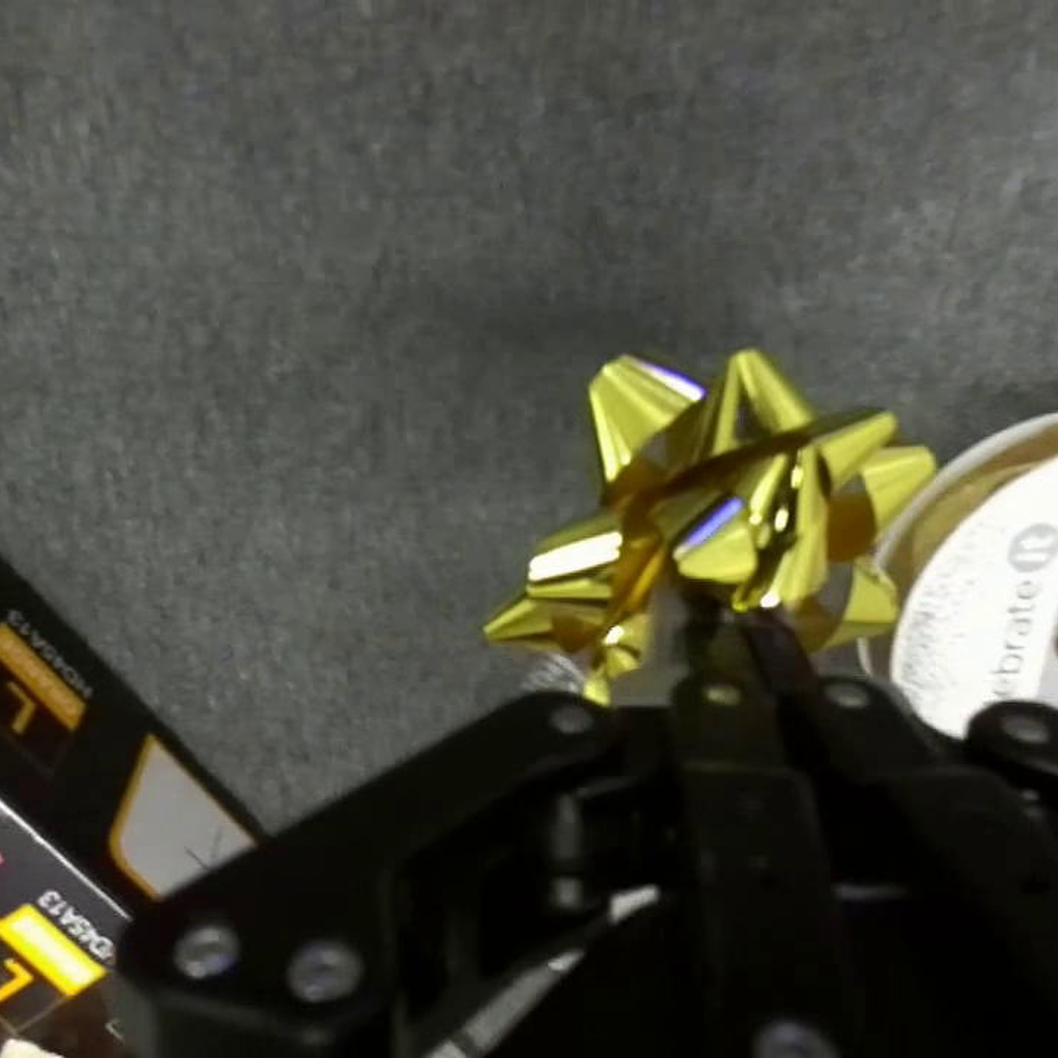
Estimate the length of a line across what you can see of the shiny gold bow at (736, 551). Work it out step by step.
Real size ≈ 5.4 cm
Edges: (601, 493), (890, 618)
Apparent size = √((890 − 601)² + (618 − 493)²) = 315 px
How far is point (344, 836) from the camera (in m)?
0.098
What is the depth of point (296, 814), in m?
0.274
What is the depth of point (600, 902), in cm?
12.4
